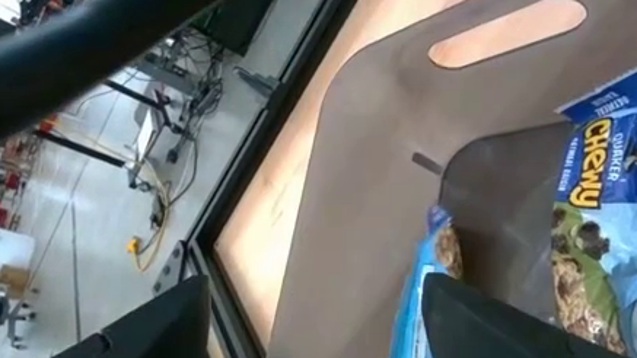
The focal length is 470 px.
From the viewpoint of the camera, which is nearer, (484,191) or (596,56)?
(596,56)

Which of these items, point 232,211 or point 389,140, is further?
point 232,211

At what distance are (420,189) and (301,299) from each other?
0.292 feet

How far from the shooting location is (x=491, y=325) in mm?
79

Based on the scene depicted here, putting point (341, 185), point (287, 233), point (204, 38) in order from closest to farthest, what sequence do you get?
point (341, 185)
point (287, 233)
point (204, 38)

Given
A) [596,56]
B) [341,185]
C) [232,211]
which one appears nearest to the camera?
[596,56]

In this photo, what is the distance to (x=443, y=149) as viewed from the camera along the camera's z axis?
0.835ft

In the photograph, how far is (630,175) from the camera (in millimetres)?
168

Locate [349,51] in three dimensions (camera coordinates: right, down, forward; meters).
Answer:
(0.022, -0.096, 0.369)

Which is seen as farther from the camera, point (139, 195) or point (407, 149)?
point (139, 195)

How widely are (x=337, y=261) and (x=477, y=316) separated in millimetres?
142

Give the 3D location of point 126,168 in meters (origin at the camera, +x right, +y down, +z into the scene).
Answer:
(-1.363, -0.079, 3.243)

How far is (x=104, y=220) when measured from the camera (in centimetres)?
356.1

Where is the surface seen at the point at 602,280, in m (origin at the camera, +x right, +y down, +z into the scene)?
(0.091, 0.033, 0.157)

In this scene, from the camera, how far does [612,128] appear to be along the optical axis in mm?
179

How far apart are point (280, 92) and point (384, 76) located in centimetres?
19.3

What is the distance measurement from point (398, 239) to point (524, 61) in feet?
0.329

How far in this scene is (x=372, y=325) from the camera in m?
0.234

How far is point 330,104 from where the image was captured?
0.713ft

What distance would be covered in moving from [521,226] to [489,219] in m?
0.016

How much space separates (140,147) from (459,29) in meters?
3.173

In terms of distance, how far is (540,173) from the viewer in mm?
218

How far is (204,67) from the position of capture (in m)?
2.825
